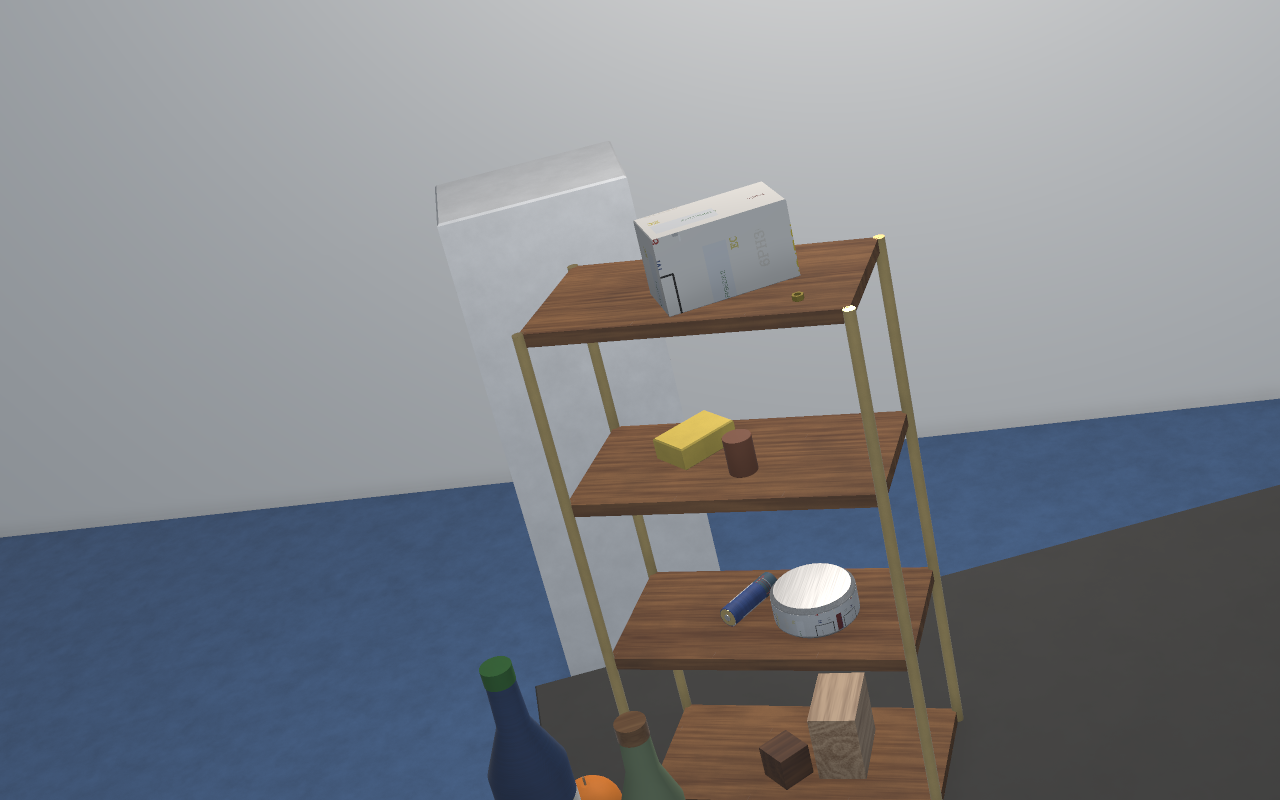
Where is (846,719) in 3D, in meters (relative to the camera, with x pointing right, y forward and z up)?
(0.206, 1.536, -0.318)

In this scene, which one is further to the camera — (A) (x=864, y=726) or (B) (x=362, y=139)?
(B) (x=362, y=139)

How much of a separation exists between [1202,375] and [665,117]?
1407 mm

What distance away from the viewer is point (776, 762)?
1568mm

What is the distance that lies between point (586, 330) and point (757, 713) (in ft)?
1.828

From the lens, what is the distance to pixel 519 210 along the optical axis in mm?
2827

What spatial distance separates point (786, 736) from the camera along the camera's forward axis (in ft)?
5.229

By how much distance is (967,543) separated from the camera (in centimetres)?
339.5

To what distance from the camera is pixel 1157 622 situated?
67.06 inches

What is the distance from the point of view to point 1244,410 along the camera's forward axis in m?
3.631

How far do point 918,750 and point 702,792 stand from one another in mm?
227

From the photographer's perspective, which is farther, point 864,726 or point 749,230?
point 864,726

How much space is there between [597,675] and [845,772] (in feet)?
1.268

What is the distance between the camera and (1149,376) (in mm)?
3674

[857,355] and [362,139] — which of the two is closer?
[857,355]

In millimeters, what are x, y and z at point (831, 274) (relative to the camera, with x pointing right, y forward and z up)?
(167, 1344, 109)

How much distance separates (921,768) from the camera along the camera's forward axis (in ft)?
5.117

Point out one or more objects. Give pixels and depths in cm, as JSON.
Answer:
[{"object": "battery", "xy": [748, 599], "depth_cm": 154.2}]
